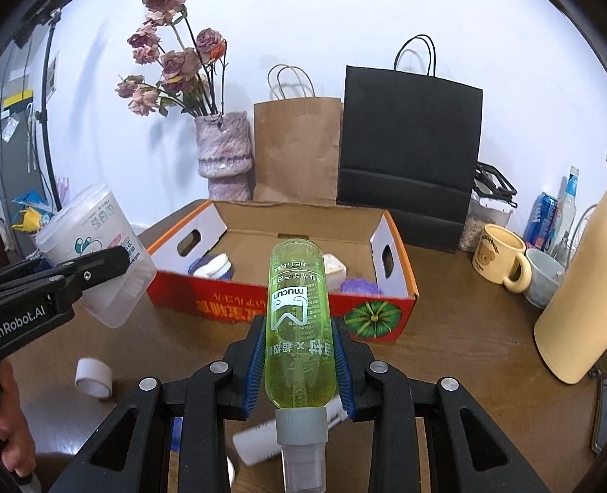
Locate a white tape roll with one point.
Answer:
(93, 379)

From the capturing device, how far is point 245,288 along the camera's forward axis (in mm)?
223

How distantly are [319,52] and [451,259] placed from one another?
50.3cm

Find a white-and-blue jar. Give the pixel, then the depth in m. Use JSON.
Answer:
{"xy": [214, 267], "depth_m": 0.318}

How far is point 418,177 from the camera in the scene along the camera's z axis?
37.6cm

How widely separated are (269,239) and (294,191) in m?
0.132

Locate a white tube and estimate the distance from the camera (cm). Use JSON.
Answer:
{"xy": [263, 439], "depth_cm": 13.1}

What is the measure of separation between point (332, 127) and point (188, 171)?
0.463 meters

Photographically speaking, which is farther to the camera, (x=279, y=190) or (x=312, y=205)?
(x=279, y=190)

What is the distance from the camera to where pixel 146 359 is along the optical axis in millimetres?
205

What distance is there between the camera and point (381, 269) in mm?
329

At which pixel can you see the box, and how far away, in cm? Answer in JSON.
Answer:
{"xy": [243, 304], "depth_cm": 23.9}

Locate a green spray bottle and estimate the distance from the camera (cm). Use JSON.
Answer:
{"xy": [297, 326], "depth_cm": 9.8}

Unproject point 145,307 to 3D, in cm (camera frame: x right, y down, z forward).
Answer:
(-22.0, 8.2, 27.6)

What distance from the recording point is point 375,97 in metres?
0.341

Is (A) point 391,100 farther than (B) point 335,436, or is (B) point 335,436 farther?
(A) point 391,100

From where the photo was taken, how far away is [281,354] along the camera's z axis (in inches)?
3.51

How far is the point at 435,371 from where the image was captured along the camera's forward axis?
201 mm

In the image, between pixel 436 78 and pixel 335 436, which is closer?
pixel 335 436

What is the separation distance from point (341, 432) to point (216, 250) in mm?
342

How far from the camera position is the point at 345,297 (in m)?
0.211

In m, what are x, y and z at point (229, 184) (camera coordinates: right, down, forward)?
(-0.168, -0.141, 0.518)
